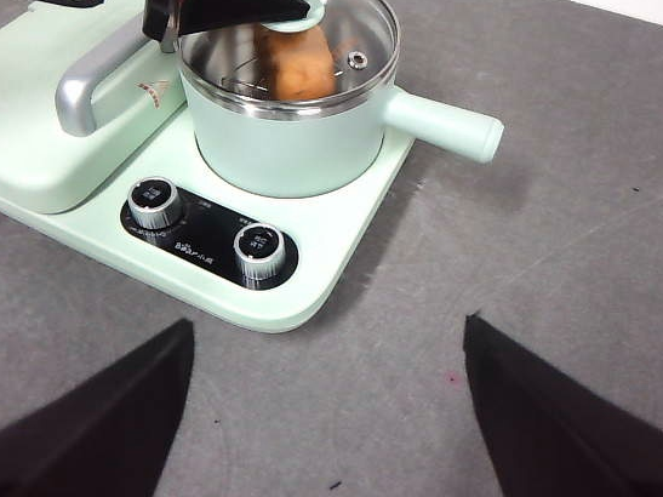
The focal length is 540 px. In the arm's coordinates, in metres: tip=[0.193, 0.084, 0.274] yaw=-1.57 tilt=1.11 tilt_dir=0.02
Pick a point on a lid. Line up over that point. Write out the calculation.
Lid: pixel (332, 18)
Going straight down, the gripper lands: below the image
Offset right in the image ≈ -0.002 m
Offset up in the image ≈ 0.312 m
Image right, in the arm's axes = (cos(yaw), sin(yaw)) = (cos(-1.57), sin(-1.57)) = (0.001, -1.000)
Image up, in the arm's axes = (-sin(yaw), cos(yaw)) = (1.000, 0.001)
Move = offset right × image right + offset up × image up = -0.002 × (0.001, -1.000) + 0.312 × (1.000, 0.001) = (0.312, 0.002) m
Goal = tip + move = (0.193, 0.084) + (0.312, 0.002) = (0.505, 0.086) m
Length of the move = √(0.312² + 0.002²) = 0.312 m
Already lined up (within 0.02 m)? 0.312 ≥ 0.02, so no
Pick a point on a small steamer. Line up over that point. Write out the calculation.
Small steamer: pixel (290, 140)
Going straight down, the gripper lands: below the image
Offset right in the image ≈ -0.029 m
Offset up in the image ≈ 0.209 m
Image right, in the arm's axes = (cos(yaw), sin(yaw)) = (cos(-1.57), sin(-1.57)) = (0.001, -1.000)
Image up, in the arm's axes = (-sin(yaw), cos(yaw)) = (1.000, 0.001)
Move = offset right × image right + offset up × image up = -0.029 × (0.001, -1.000) + 0.209 × (1.000, 0.001) = (0.209, 0.029) m
Goal = tip + move = (0.193, 0.084) + (0.209, 0.029) = (0.402, 0.113) m
Length of the move = √(0.209² + 0.029²) = 0.211 m
Already lined up (within 0.02 m)? 0.211 ≥ 0.02, so no
